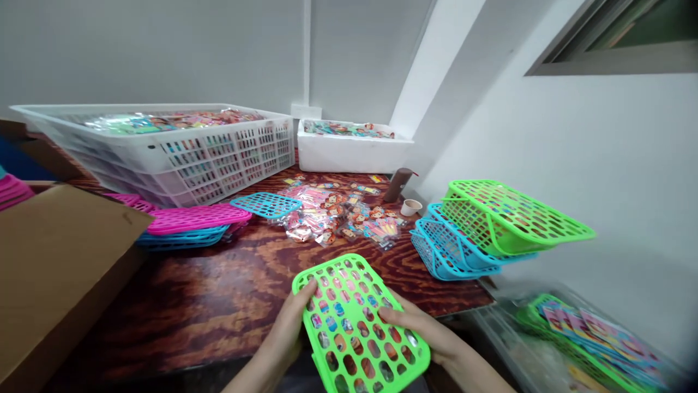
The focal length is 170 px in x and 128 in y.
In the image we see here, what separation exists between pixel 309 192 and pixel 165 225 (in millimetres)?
391

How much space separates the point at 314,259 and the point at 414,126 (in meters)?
0.952

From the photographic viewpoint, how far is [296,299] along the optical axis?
0.852 feet

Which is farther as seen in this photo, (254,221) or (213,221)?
(254,221)

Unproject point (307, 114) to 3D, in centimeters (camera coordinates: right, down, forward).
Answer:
(-20.5, -61.6, 96.9)

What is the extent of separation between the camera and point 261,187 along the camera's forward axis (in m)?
0.721

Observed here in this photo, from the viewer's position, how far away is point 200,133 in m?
0.447

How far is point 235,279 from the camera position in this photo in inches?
15.34

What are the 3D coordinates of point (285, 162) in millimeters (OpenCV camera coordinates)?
(-296, -225, 870)

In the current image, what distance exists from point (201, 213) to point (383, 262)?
0.544m

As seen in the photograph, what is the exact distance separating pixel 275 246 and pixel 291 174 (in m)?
0.494

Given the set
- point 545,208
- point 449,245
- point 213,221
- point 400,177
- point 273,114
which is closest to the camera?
point 545,208

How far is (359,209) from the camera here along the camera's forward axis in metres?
0.648

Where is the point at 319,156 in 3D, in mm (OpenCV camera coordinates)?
(-116, -246, 801)

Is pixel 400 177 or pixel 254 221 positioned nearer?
pixel 254 221

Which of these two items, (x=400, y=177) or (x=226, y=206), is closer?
(x=226, y=206)

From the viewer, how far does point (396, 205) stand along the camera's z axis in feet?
2.391

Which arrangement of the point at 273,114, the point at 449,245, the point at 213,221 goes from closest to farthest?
the point at 449,245, the point at 213,221, the point at 273,114

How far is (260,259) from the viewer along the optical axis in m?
0.440

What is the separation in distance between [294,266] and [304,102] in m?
1.089

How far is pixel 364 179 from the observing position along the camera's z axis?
90.6cm

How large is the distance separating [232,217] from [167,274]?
203 millimetres

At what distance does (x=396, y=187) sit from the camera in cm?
67.0
